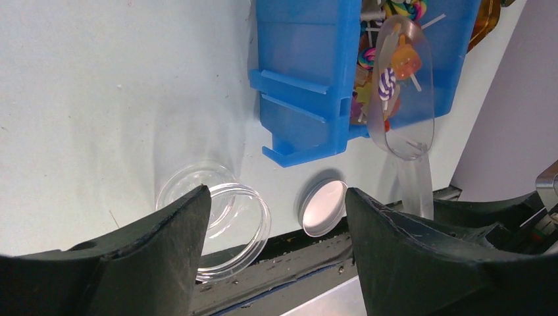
my fingertips and the blue bin seen at x=308, y=29: how far apart? Spell it out. eleven centimetres
